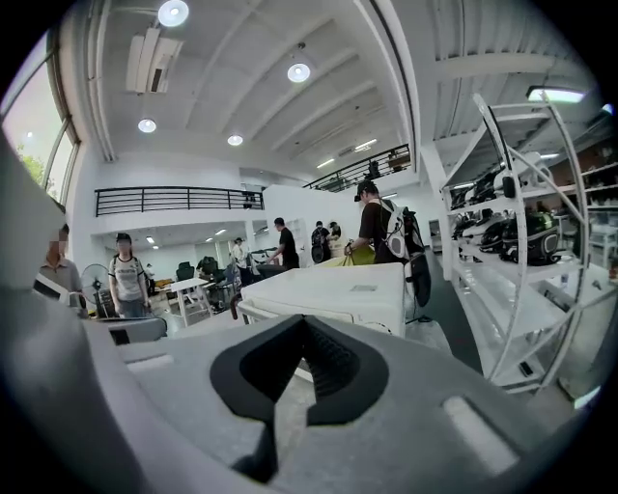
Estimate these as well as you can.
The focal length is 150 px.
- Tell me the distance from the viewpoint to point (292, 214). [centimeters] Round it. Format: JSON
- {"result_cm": 488}
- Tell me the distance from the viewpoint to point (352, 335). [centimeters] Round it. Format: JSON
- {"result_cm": 7}
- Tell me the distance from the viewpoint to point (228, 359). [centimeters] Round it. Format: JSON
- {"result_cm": 5}
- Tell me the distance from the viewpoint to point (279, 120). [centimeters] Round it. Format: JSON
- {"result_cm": 435}
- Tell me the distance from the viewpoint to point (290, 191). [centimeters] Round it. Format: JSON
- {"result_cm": 489}
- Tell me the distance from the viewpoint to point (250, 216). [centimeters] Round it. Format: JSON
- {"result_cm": 537}
